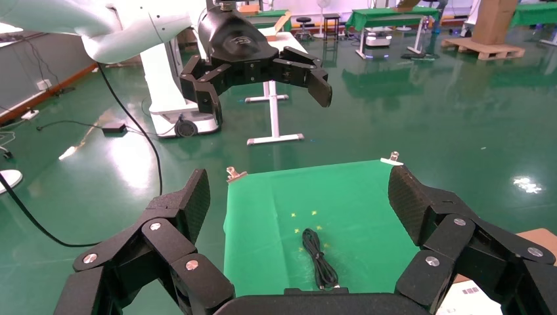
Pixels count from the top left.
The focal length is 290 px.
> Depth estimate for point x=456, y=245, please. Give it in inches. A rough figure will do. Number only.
3
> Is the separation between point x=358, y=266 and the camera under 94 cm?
yes
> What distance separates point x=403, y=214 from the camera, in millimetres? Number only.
133
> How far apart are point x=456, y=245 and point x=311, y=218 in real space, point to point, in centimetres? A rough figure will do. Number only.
72
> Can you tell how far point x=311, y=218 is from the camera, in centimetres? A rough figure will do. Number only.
80
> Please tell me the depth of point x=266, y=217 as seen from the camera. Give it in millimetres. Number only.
801
